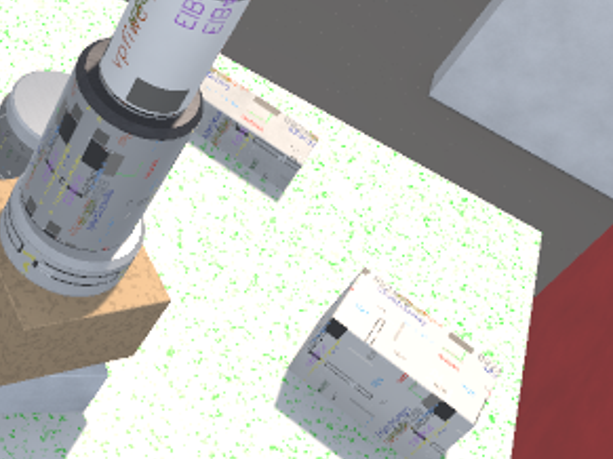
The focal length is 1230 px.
Q1. Of the point at (287,211) and the can at (100,161), which is a longer way from the camera?
A1. the point at (287,211)

Q2. From the camera, how far is the point at (432,106)?
A2. about 2380 millimeters

Q3. So which is further, the point at (53,297) or the point at (506,348)?
A3. the point at (506,348)

Q4. Estimate depth: the point at (15,133).
A4. about 813 millimeters

Q5. Looking at this photo, what's the depth of the point at (38,125)?
A5. about 811 millimeters

Q6. Give me the depth of the point at (430,430).
A6. about 910 millimeters

